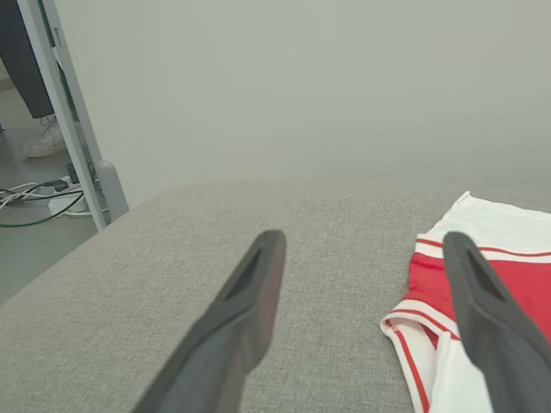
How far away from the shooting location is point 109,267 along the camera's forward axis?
1.283ft

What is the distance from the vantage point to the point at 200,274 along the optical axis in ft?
1.148

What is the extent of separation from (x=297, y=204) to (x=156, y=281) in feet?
0.516

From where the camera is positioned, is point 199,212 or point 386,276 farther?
point 199,212

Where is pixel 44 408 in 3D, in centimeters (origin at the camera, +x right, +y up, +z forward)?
(-12.7, -11.3, 26.1)

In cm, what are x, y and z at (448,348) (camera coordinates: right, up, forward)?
(9.7, -8.2, 22.1)

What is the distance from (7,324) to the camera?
343 millimetres

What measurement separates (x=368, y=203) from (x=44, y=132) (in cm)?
207.4

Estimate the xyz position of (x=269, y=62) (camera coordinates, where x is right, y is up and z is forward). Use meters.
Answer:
(-0.007, 0.260, 0.779)

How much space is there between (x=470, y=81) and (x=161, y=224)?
0.530 meters

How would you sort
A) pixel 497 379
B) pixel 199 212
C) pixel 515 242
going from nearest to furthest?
pixel 497 379, pixel 515 242, pixel 199 212

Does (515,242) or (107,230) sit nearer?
(515,242)

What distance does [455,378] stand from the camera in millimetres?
202

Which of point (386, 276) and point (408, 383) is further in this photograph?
point (386, 276)

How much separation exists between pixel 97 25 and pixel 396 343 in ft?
2.845

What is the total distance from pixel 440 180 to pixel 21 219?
49.83 inches

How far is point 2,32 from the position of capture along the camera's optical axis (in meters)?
1.769

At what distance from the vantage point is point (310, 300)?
293 mm

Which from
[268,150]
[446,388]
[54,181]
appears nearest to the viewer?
[446,388]

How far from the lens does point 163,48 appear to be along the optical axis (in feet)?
2.786

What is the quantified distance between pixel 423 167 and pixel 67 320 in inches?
24.38

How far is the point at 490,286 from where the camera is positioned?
78 millimetres

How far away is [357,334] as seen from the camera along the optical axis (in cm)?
25.6
